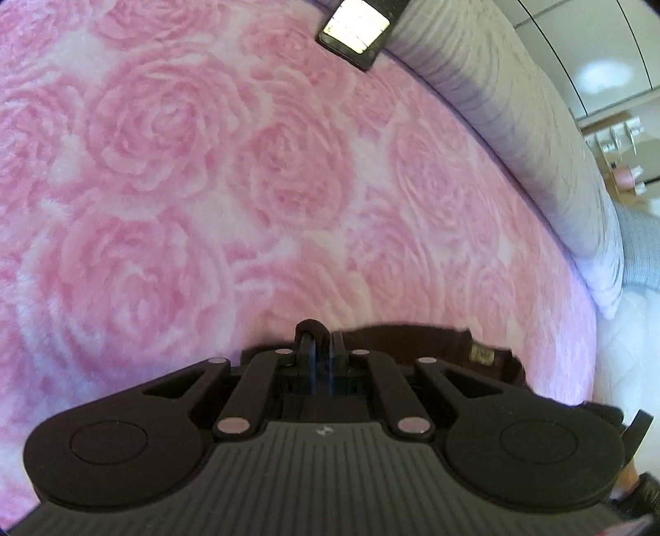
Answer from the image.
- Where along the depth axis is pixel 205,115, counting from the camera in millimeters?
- ~183 mm
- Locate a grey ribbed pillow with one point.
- 516,123
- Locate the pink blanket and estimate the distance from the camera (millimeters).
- 247,185, 193 mm
